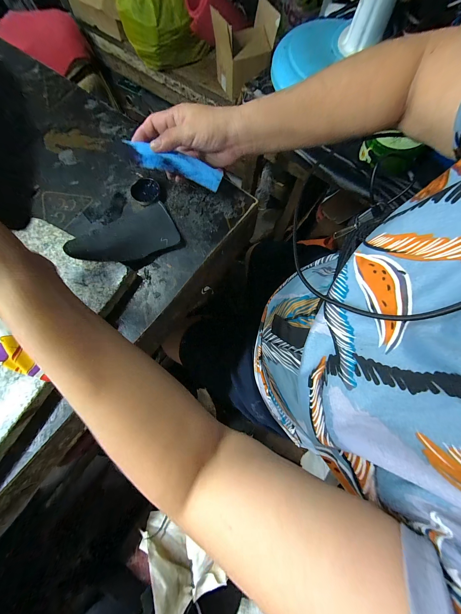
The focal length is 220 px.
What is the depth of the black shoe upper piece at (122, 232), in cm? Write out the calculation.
Edges: (67, 255), (171, 217)
Physical span: about 14.5 cm
Apparent span = sqrt((171 - 67)^2 + (255 - 217)^2) = 111 px
Depth = focal length * physical span / apparent span = 220 * 14.5 / 111 = 28.7 cm
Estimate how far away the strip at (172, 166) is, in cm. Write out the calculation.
Edges: (122, 144), (222, 179)
Physical span: about 14.0 cm
Apparent span = sqrt((222 - 122)^2 + (179 - 144)^2) = 106 px
Depth = focal length * physical span / apparent span = 220 * 14.0 / 106 = 29.1 cm
